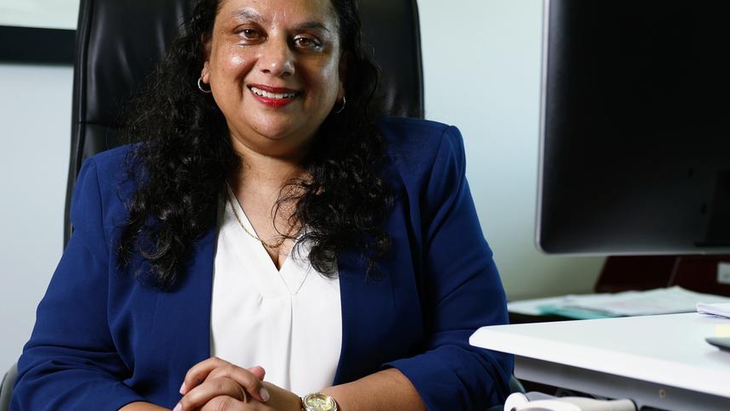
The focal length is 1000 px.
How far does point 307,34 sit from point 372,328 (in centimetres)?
42

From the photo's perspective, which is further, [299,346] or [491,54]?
[491,54]

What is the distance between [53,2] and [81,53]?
1.60ft

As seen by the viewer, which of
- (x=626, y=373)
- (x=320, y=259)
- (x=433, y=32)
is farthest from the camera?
(x=433, y=32)

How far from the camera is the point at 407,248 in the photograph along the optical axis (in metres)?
1.35

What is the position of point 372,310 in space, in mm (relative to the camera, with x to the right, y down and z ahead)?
(10, 137, 1308)

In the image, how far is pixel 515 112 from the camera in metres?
2.47

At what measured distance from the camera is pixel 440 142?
1.45 meters

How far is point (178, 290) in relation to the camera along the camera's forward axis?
4.22ft

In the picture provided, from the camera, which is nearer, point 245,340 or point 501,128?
point 245,340

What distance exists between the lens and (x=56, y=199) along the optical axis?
208cm

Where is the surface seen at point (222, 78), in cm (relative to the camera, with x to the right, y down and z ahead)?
(-20, -18, 141)

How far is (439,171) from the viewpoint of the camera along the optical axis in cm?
142

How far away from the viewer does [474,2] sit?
2.41 meters

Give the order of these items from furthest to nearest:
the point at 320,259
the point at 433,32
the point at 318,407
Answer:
the point at 433,32 → the point at 320,259 → the point at 318,407

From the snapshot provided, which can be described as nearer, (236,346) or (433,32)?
(236,346)

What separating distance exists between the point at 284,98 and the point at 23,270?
0.93m

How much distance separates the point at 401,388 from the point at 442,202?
0.33 m

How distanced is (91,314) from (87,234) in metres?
0.11

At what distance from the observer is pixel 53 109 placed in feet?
6.75

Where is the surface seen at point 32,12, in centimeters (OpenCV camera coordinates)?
(-66, -38, 202)

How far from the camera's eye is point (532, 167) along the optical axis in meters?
2.51

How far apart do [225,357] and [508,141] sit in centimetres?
134
